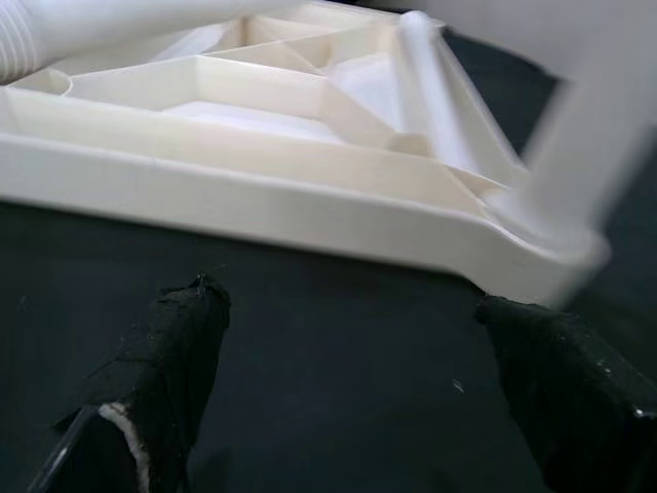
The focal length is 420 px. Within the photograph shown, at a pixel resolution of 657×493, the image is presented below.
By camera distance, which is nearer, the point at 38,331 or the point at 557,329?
the point at 557,329

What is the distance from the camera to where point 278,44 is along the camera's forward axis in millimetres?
237

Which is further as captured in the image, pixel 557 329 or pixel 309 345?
pixel 309 345

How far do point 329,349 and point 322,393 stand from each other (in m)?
0.019

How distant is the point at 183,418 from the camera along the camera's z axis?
7.3 centimetres

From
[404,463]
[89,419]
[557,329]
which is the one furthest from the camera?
[404,463]

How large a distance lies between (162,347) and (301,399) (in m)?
0.086

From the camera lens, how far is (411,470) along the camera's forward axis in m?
0.123

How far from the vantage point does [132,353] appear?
0.065 meters

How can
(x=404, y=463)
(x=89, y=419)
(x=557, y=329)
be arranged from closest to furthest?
1. (x=89, y=419)
2. (x=557, y=329)
3. (x=404, y=463)

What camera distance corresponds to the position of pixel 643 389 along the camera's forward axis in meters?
0.062

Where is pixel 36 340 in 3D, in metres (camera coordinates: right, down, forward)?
(-0.103, 0.033, 0.145)

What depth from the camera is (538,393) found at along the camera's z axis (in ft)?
0.258

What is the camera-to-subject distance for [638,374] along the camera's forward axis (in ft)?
0.213

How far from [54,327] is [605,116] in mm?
198

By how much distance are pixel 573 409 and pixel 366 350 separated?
9.9cm

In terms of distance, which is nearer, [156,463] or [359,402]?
[156,463]

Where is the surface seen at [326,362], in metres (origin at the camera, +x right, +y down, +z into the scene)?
(-0.002, 0.044, 0.157)

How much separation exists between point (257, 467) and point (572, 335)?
0.091 m

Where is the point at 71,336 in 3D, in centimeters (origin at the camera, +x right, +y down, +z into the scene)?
(-9.3, 3.3, 14.8)

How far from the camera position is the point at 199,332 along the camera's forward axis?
0.079 metres

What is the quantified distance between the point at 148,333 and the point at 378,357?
0.107m

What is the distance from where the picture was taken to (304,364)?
0.154m
